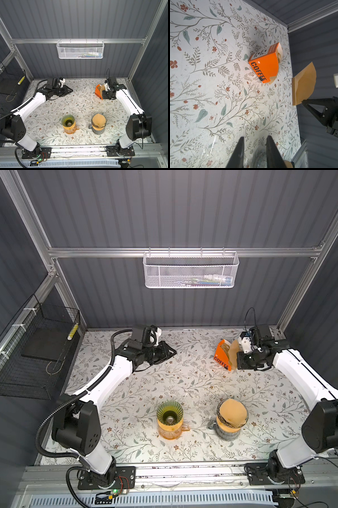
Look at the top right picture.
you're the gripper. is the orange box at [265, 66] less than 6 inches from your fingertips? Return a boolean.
False
